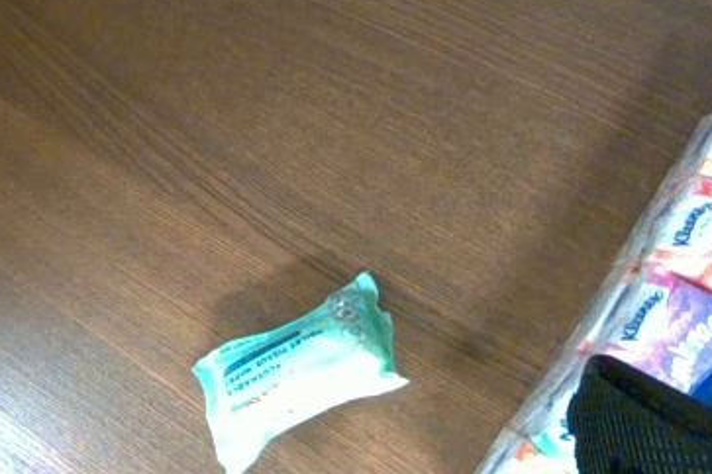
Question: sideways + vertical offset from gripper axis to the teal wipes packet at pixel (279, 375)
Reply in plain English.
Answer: To line the gripper up with the teal wipes packet at pixel (279, 375) in its own frame, it should move 0.3 inches to the right and 7.0 inches down.

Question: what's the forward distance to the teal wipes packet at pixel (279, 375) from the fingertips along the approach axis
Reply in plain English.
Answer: For the fingertips to be even with the teal wipes packet at pixel (279, 375), the arm must advance 7.5 inches.

